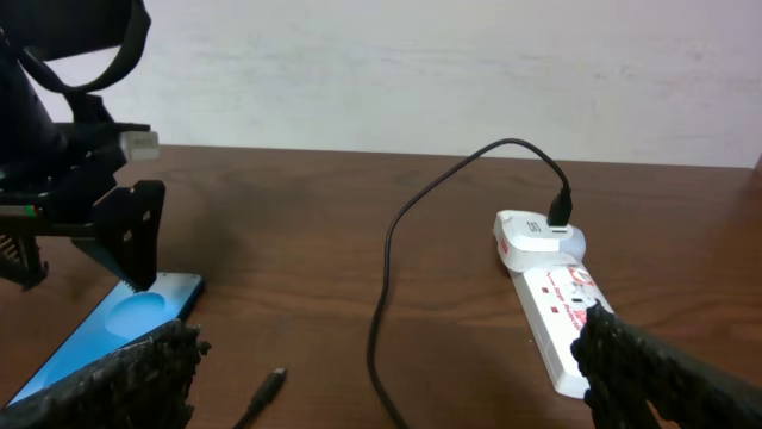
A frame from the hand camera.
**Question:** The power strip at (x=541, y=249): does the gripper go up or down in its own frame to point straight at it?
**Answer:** It's down.

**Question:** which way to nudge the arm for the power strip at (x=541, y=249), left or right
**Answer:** Should be right.

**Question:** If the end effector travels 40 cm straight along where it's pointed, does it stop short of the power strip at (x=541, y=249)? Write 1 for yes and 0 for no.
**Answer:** 0

